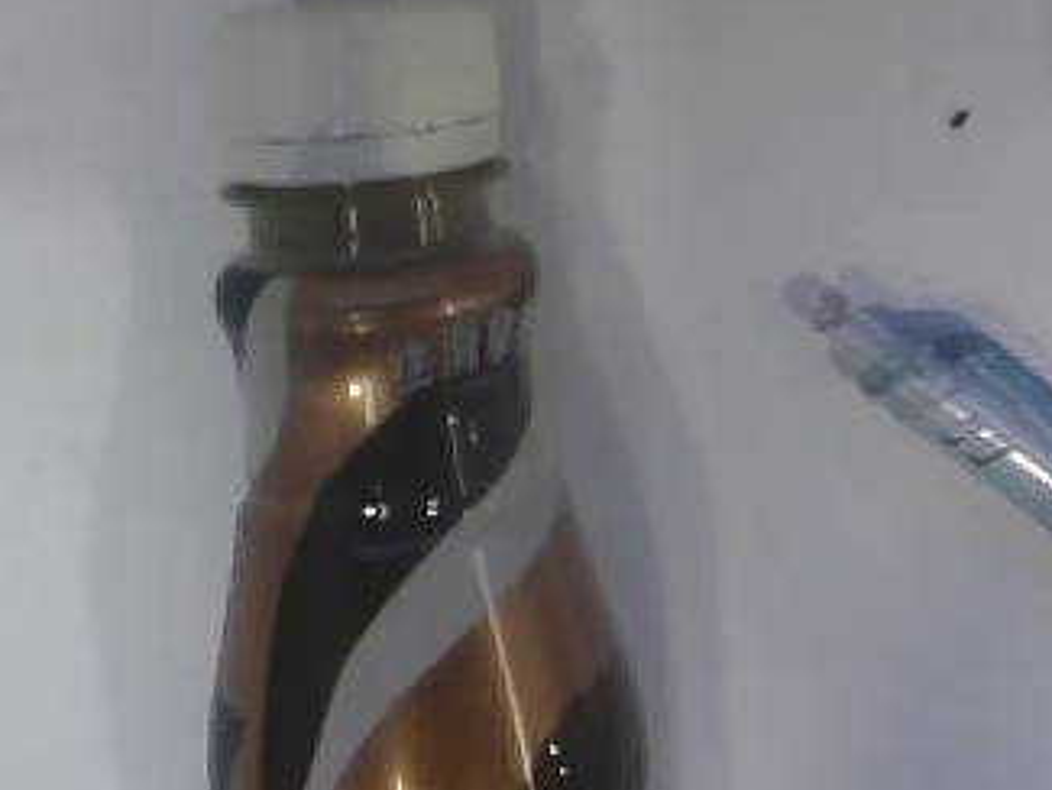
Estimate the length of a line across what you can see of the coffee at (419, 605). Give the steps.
Real size ≈ 4.5 cm
Endpoints: (225, 621), (599, 591)
Size in pixels = √((599 - 225)² + (621 - 591)²) = 375 px
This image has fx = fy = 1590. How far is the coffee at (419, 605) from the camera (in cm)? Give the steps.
Depth = focal length × real size / size in pixels = 1590 × 4.5 / 375 = 19.1 cm
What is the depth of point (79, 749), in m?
0.237
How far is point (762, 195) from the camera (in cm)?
21.2
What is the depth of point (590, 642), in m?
0.189
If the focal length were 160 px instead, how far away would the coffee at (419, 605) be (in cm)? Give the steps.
Depth = focal length × real size / size in pixels = 160 × 4.5 / 375 = 1.9 cm
